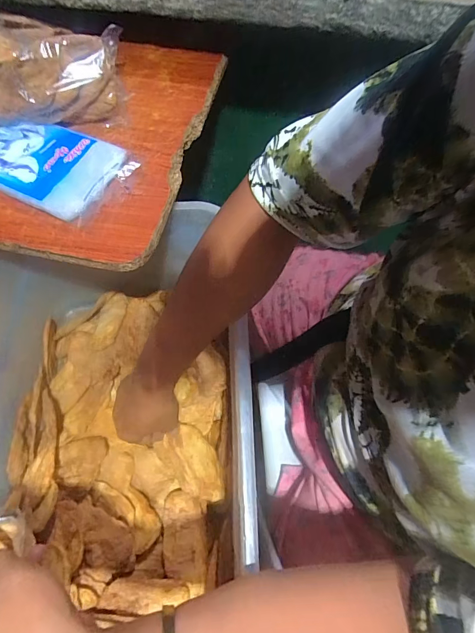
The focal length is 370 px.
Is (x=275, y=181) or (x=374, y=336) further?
(x=374, y=336)

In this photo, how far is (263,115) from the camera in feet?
2.067

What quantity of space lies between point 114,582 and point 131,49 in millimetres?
666

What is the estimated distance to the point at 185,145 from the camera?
426 millimetres

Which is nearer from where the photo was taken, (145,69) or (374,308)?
(374,308)

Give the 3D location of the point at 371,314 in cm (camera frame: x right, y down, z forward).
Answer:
(11.1, -0.4, 30.9)

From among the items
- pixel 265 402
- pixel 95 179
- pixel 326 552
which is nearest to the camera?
pixel 95 179

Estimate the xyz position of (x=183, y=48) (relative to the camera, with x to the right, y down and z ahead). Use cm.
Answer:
(-7.4, -37.2, 47.7)

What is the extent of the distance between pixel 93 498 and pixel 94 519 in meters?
0.027

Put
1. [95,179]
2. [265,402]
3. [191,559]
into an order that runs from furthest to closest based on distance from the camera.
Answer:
[265,402] → [191,559] → [95,179]

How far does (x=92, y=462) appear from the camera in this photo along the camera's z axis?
0.476 metres

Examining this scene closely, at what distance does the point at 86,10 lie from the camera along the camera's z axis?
1.438ft

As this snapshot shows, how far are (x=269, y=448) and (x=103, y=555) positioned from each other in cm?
24.3

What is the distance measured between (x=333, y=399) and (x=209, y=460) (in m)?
0.194

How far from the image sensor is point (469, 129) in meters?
0.189

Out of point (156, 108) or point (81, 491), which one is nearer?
point (156, 108)

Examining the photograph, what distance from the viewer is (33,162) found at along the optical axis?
37.7 centimetres

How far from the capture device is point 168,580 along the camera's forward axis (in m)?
0.433

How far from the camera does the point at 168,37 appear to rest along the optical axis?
0.460 metres

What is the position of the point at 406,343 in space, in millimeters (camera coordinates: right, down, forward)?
(123, 19, 274)

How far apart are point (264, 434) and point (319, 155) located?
423mm

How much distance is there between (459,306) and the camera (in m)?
0.236

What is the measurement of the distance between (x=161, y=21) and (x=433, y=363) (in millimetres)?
493
